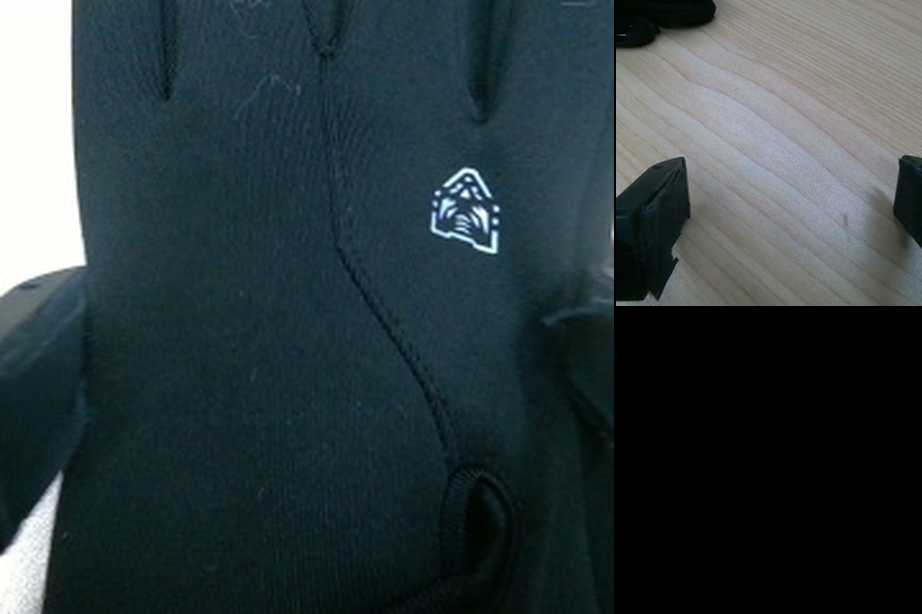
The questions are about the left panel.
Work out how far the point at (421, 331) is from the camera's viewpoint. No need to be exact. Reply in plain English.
Its depth is about 10 cm.
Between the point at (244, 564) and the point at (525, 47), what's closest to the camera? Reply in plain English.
Closer: the point at (244, 564)
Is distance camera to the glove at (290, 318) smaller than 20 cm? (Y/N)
Y
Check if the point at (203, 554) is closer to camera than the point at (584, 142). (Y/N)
Y
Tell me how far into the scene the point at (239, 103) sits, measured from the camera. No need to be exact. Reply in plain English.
I'd estimate 10 cm.
